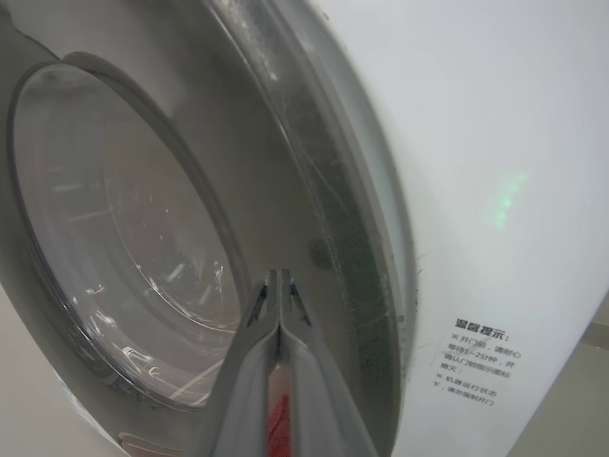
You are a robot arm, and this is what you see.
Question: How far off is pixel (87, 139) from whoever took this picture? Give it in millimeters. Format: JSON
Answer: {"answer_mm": 211}

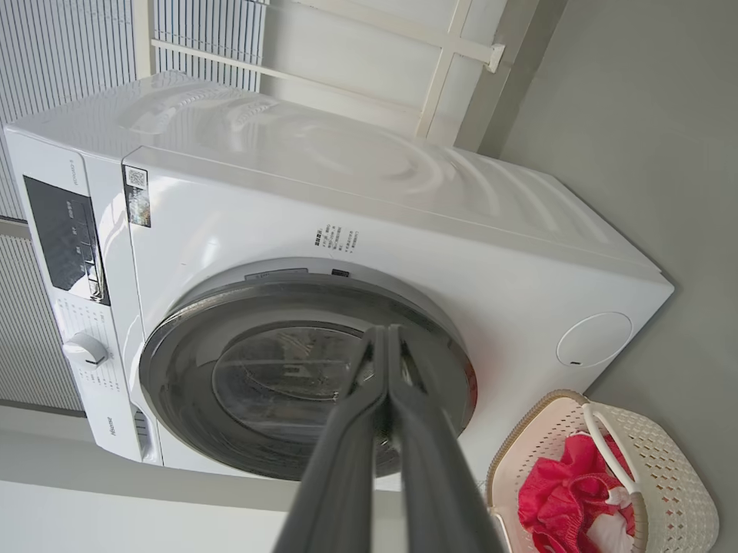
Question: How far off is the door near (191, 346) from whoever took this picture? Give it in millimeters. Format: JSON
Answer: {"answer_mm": 467}

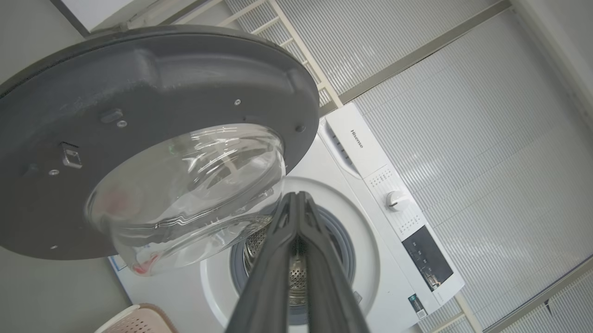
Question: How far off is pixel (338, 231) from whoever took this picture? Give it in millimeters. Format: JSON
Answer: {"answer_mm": 564}

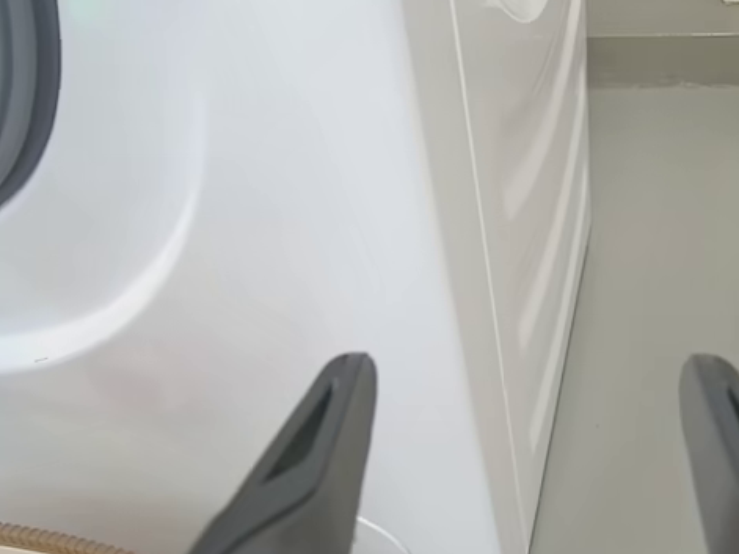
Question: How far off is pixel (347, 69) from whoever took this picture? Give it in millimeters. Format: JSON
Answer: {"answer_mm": 235}

